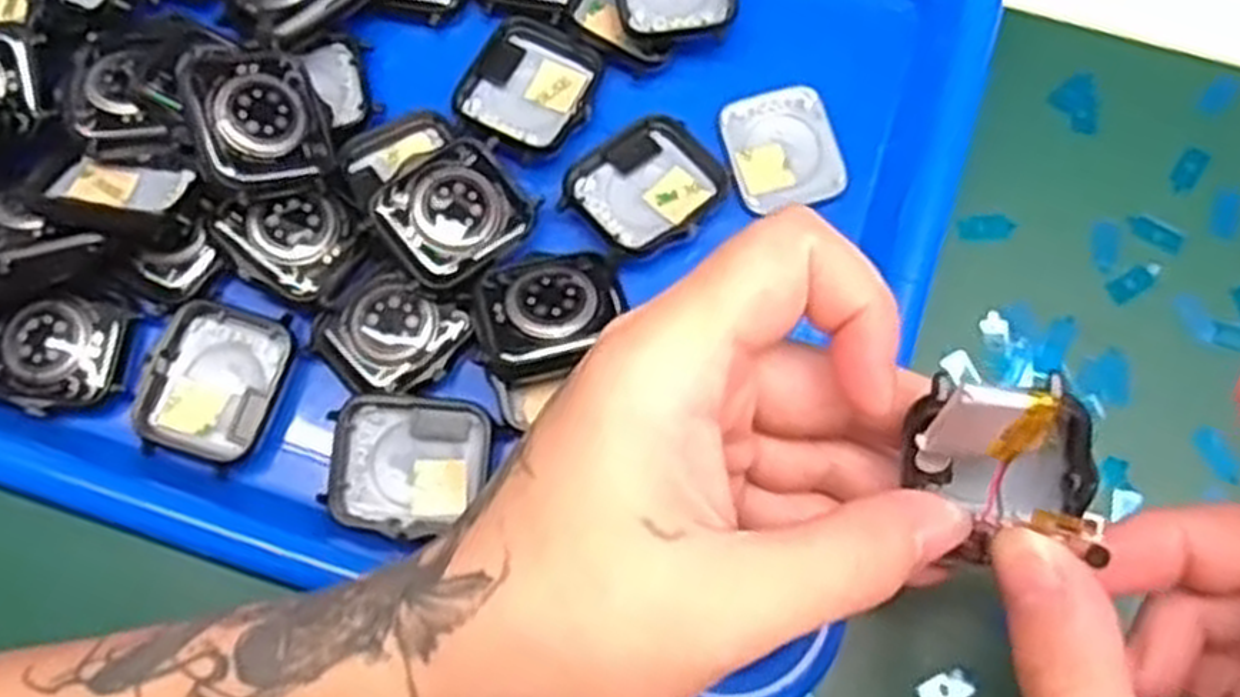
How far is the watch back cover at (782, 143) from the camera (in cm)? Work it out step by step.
Edge pixels: (768, 91), (806, 206)
True size ≈ 3.8 cm
Apparent size = √((806 − 768)² + (206 − 91)²) = 121 px
Focal length ≈ 1100 px
Depth = focal length × true size ÷ apparent size = 1100 × 3.8 ÷ 121 = 34.5 cm
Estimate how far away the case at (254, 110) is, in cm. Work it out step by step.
Edge pixels: (183, 116), (328, 116)
True size ≈ 4.2 cm
Apparent size = 328 − 183 = 145 px
Depth = focal length × true size ÷ apparent size = 1100 × 4.2 ÷ 145 = 31.9 cm
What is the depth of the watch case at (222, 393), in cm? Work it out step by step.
Edge pixels: (234, 308), (188, 457)
True size ≈ 4.5 cm
Apparent size = √((234 − 188)² + (457 − 308)²) = 156 px
Depth = focal length × true size ÷ apparent size = 1100 × 4.5 ÷ 156 = 31.7 cm
